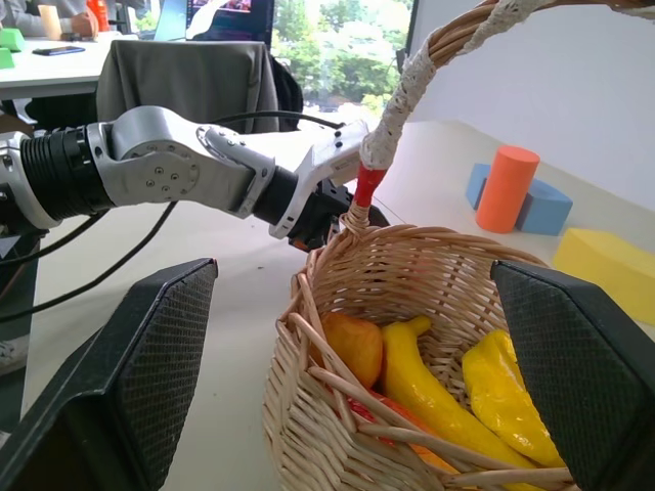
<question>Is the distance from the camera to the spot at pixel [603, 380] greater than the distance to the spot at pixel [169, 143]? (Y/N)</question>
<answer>N</answer>
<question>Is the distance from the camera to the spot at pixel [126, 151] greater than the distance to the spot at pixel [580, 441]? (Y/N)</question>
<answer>Y</answer>
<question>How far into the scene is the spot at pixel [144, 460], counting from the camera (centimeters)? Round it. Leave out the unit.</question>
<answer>6</answer>
